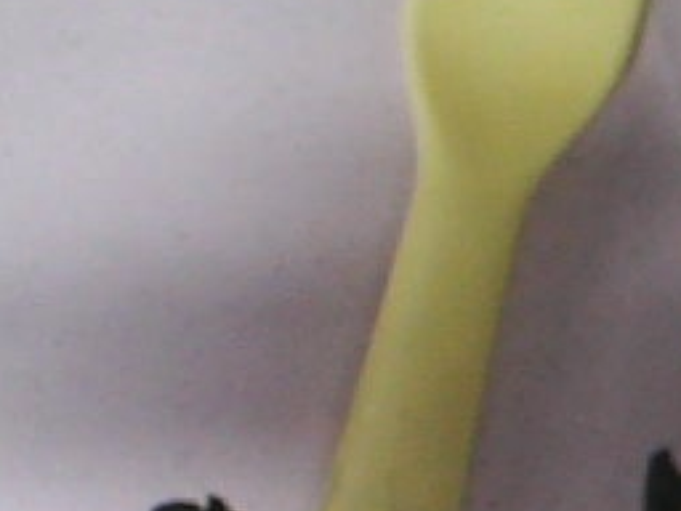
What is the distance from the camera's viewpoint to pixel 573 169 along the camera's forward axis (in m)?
0.151

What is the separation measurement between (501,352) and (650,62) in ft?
0.125

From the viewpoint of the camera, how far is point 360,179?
0.504 feet

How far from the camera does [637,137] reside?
0.150 metres

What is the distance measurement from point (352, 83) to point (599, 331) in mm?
41

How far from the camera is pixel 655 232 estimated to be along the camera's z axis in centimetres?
15.1

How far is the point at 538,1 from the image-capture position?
14.1cm

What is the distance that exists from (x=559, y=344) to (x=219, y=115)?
0.159ft

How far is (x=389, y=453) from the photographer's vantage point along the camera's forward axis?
0.488 ft

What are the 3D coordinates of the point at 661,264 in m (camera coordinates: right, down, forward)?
(0.038, 0.001, 0.152)

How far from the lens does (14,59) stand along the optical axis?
15.5 centimetres

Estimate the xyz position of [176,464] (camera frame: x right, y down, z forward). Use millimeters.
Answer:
(-20, 25, 161)

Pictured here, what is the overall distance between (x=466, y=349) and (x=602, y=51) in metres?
0.036

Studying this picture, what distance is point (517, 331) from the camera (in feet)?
0.507

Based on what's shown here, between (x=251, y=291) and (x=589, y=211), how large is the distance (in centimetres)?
4.1

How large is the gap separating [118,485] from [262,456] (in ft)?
0.059

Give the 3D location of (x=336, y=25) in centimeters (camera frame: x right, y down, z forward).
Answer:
(0.0, -2.7, 15.1)

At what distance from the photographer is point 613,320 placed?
0.503 ft
